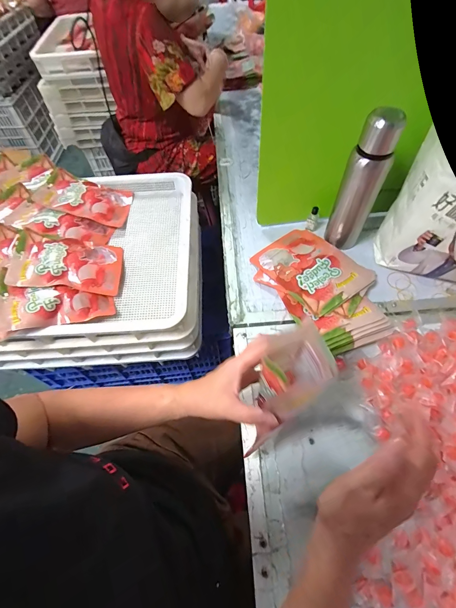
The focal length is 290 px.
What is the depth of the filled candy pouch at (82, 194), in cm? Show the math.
Edges: (31, 191), (125, 222)
Physical size ≈ 26.9 cm
Size in pixels = sqrt((125 - 31)^2 + (222 - 191)^2) = 99 px
Depth = focal length * physical size / size in pixels = 290 * 26.9 / 99 = 78.8 cm
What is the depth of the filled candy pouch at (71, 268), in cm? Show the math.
Edges: (10, 260), (123, 272)
Physical size ≈ 26.1 cm
Size in pixels = sqrt((123 - 10)^2 + (272 - 260)^2) = 114 px
Depth = focal length * physical size / size in pixels = 290 * 26.1 / 114 = 66.4 cm
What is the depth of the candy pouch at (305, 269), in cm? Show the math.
Edges: (281, 236), (363, 296)
Physical size ≈ 22.6 cm
Size in pixels = sqrt((363 - 281)^2 + (296 - 236)^2) = 102 px
Depth = focal length * physical size / size in pixels = 290 * 22.6 / 102 = 64.3 cm
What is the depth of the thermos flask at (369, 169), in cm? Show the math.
Edges: (395, 107), (333, 245)
Physical size ≈ 30.0 cm
Size in pixels = sqrt((395 - 333)^2 + (245 - 107)^2) = 151 px
Depth = focal length * physical size / size in pixels = 290 * 30.0 / 151 = 57.6 cm
